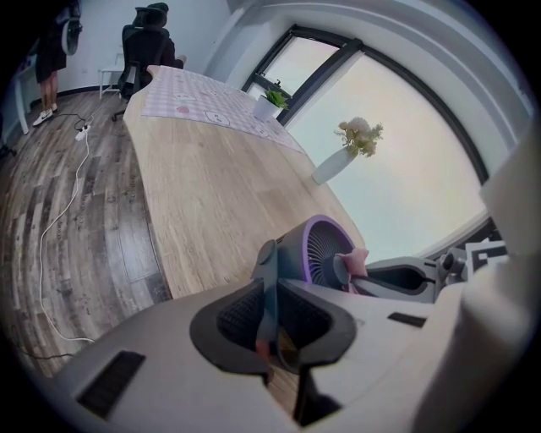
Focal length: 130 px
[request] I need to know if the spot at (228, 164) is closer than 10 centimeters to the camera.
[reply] no
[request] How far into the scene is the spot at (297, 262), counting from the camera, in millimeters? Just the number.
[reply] 120
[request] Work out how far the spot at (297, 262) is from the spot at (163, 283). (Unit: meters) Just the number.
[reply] 0.140
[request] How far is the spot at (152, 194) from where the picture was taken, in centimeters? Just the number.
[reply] 12.9
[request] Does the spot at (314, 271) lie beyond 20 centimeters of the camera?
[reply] no
